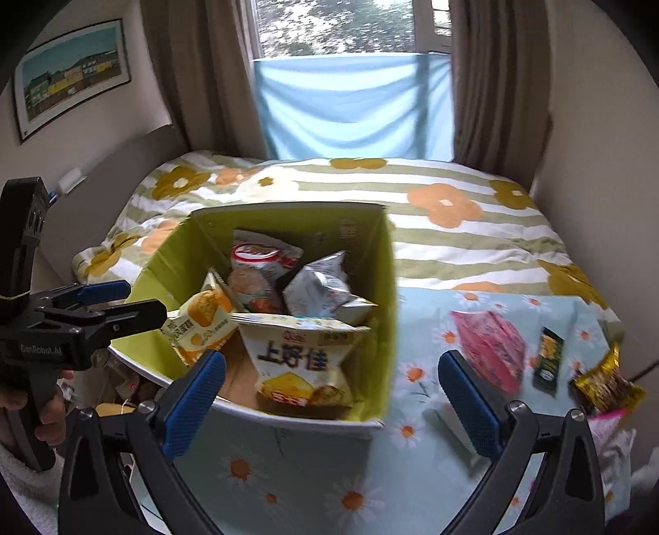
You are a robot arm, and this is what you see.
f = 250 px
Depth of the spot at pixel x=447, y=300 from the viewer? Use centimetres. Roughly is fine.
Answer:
35 centimetres
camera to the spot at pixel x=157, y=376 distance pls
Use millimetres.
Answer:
180 millimetres
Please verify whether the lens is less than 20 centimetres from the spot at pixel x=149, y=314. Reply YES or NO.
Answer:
YES
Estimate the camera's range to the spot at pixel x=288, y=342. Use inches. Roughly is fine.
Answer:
8 inches
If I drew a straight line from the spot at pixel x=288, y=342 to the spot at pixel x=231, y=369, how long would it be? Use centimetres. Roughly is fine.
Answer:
15 centimetres
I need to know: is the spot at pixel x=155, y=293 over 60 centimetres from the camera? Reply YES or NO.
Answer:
NO
